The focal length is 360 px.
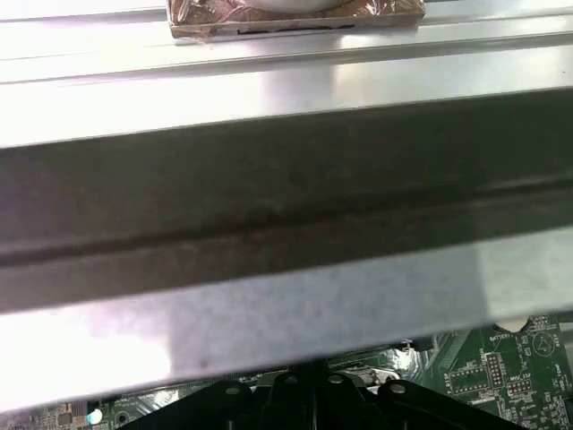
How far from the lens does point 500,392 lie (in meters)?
0.18

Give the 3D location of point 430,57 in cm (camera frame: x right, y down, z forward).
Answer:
(9.7, -10.8, 23.4)

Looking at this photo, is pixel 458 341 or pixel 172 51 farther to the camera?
pixel 172 51

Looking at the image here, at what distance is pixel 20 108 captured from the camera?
0.20 meters

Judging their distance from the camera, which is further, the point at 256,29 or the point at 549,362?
the point at 256,29

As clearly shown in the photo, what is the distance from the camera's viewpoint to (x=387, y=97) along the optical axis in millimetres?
228

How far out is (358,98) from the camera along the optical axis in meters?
0.23

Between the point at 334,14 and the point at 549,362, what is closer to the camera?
the point at 549,362

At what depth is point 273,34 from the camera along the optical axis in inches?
8.78

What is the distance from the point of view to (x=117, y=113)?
0.690 feet

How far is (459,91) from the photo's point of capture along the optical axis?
23.2 cm

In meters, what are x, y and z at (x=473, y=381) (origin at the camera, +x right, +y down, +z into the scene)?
(0.096, 0.082, 0.179)

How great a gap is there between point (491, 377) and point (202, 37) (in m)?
0.25

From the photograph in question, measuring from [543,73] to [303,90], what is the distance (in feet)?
0.54

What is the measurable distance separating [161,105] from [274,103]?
69mm

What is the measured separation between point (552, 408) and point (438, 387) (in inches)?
2.44

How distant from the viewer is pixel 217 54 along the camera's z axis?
21.9 centimetres
